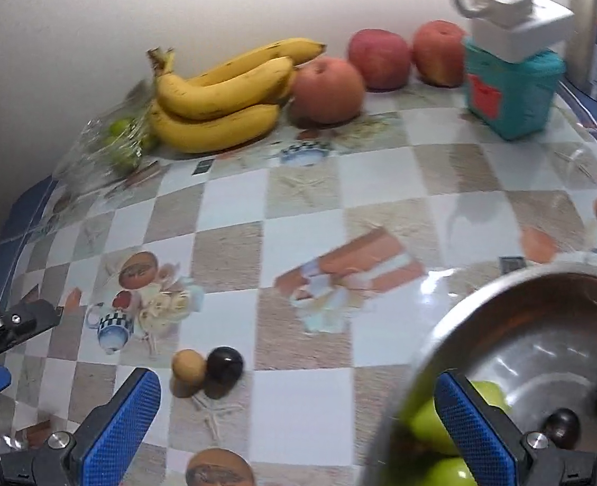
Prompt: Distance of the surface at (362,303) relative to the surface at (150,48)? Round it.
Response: About 0.45 meters, straight-line.

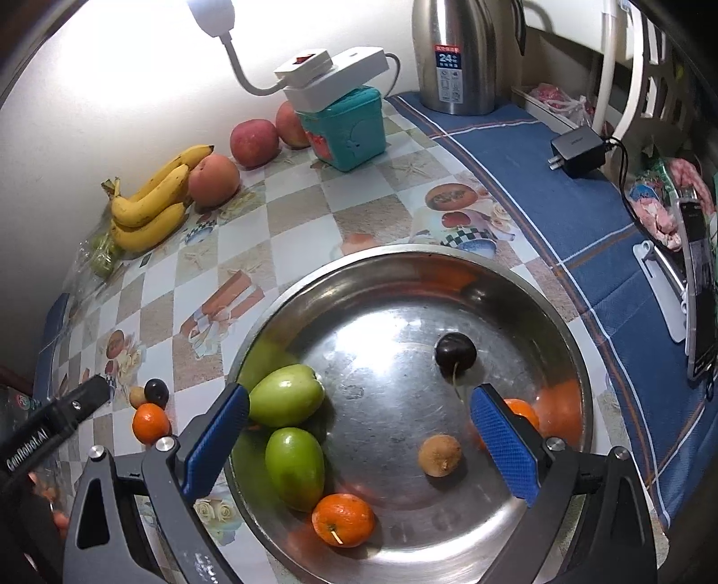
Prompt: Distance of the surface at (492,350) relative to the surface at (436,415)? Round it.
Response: About 0.06 meters, straight-line.

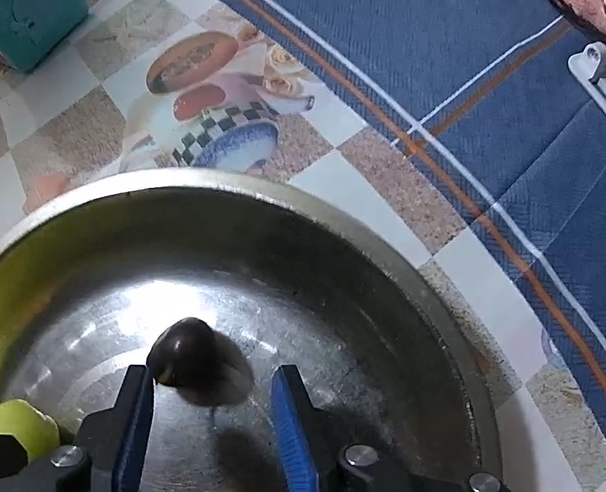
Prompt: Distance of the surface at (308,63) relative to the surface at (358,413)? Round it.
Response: About 0.16 meters, straight-line.

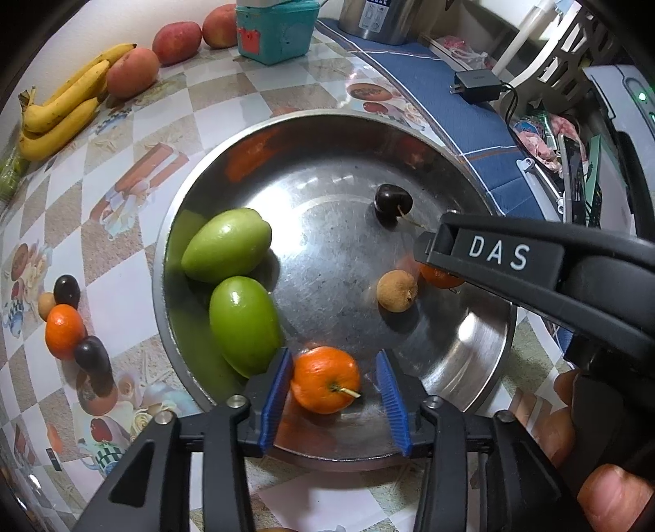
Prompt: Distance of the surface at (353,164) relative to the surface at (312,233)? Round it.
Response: About 0.07 meters, straight-line.

